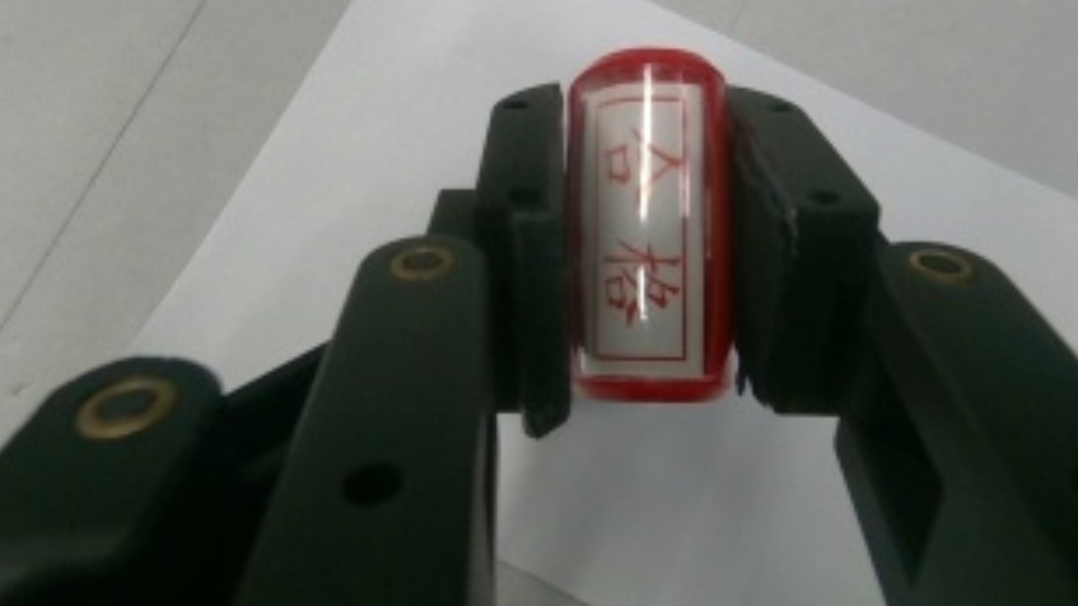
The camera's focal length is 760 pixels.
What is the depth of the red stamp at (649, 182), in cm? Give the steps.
Real size: about 4.7 cm
Opposite edges: (649, 50), (649, 401)
Size in pixels = 401 - 50 = 351 px
Depth = focal length * real size / size in pixels = 760 * 4.7 / 351 = 10.2 cm
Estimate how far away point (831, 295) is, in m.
0.09
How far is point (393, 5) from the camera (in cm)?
14.3
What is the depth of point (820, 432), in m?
0.13
